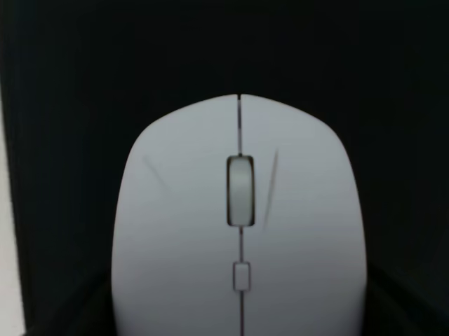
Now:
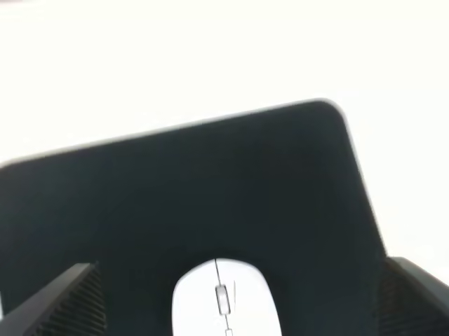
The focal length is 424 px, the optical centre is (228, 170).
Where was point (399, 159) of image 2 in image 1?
out of view
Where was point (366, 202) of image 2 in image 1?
out of view
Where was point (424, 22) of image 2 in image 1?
out of view
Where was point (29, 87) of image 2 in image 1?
out of view
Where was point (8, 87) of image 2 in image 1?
out of view
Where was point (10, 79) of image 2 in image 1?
out of view
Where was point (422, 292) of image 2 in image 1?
on the gripper
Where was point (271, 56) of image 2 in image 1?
out of view
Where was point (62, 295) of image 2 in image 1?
on the gripper
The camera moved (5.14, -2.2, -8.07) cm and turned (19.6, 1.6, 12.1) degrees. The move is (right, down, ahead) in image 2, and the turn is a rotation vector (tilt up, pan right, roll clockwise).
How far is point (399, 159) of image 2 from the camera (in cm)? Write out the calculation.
Match in image 1: out of view, so can't triangulate
Depth by eye: about 26.6 cm
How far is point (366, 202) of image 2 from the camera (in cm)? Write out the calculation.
Match in image 1: out of view, so can't triangulate
Depth by eye: about 25.8 cm
